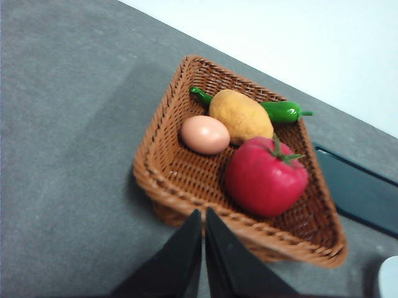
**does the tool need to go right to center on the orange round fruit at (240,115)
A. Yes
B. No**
A

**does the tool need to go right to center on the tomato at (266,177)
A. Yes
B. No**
A

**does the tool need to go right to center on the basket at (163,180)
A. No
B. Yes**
A

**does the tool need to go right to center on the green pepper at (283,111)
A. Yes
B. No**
A

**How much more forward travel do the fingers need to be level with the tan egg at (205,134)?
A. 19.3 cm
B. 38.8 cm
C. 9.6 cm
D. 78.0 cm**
A

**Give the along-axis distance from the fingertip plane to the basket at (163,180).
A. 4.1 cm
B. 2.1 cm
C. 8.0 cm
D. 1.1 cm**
C

